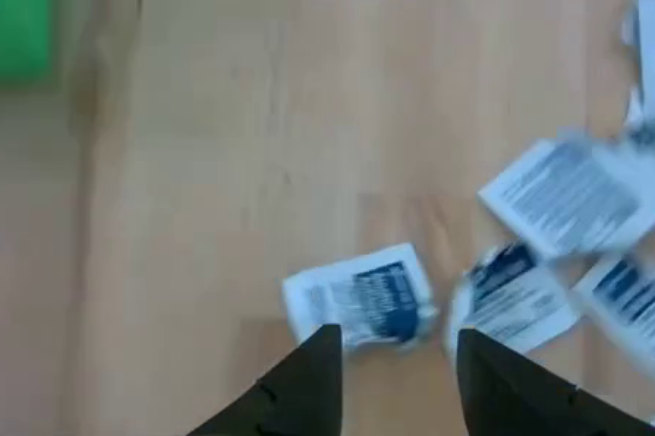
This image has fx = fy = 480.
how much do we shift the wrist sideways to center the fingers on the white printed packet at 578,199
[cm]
Right 7.0 cm.
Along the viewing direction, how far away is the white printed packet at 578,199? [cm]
Approximately 17.6 cm.
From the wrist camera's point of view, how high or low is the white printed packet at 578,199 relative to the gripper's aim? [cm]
Up 1.8 cm.
